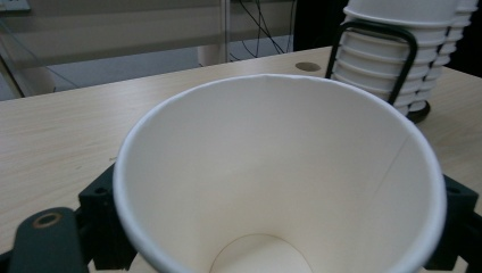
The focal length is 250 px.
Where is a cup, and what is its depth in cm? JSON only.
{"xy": [273, 171], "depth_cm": 14.0}
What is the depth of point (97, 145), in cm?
27.8
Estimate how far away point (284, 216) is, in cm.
15.6
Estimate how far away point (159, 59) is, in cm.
192.0
